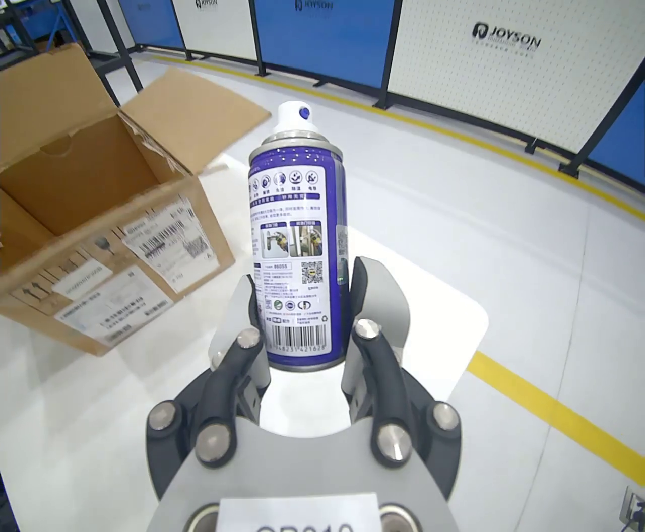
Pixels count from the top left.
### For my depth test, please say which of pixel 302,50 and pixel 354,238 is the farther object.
Pixel 302,50

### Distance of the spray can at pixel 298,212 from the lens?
0.095m

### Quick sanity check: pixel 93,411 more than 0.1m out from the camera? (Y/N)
Y

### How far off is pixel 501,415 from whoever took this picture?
0.764m

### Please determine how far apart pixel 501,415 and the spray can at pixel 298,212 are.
1.046m

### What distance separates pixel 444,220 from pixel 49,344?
1.517m

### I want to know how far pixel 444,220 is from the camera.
1.315m

